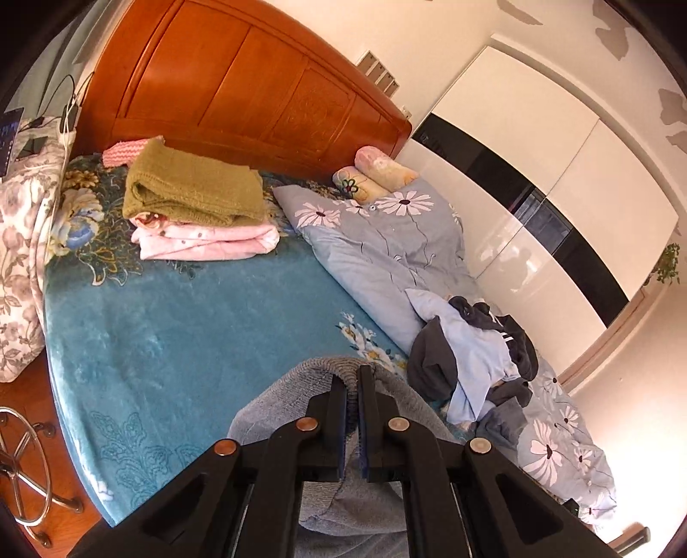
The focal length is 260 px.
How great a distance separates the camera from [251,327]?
383 millimetres

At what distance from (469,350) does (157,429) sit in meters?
0.540

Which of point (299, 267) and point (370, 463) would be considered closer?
point (370, 463)

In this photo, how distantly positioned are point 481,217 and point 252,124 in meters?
1.532

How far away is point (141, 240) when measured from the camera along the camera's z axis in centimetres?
32.3

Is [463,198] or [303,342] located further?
[463,198]

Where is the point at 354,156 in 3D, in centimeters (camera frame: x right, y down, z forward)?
(3.3, -77.4, 125.2)

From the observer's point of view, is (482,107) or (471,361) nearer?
(471,361)

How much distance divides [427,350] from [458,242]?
0.964 metres

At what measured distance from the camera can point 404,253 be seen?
0.853 metres

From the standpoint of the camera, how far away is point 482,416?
50.4cm

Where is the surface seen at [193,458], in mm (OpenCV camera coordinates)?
(-158, 160, 200)

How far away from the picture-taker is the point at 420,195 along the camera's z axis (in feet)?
3.470

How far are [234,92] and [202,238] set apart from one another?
0.593 meters

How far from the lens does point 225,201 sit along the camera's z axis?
0.371m

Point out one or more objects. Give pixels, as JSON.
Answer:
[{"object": "cream wall", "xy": [429, 25]}, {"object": "grey sweater", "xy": [279, 412]}]

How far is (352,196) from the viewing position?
125.6 centimetres

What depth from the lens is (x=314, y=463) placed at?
0.214 feet
